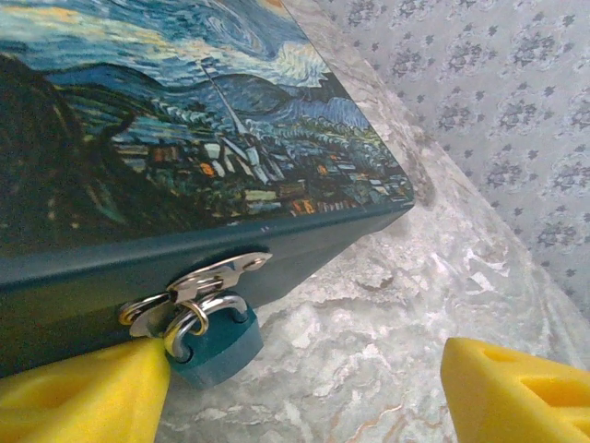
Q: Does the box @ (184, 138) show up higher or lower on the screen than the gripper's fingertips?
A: Higher.
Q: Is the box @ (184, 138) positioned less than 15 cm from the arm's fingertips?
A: Yes.
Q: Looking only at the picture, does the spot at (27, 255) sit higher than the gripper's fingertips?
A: Yes.
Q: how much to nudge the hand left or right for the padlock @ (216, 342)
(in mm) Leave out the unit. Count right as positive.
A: -21
